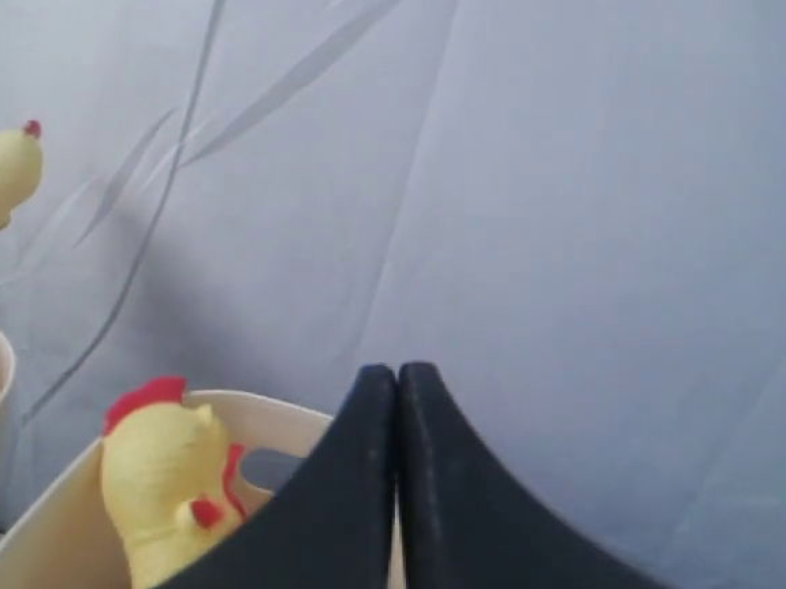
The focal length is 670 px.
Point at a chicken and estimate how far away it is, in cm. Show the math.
Location: (170, 458)
Endpoints: (104, 500), (242, 452)
Size in the image = sqrt((242 - 104)^2 + (500 - 452)^2) = 146 px
Actual size: about 5.9 cm
Depth = focal length * actual size / size in the image = 670 * 5.9 / 146 = 27.1 cm
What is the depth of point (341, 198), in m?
0.425
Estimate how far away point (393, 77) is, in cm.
38.8
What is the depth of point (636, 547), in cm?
48.1
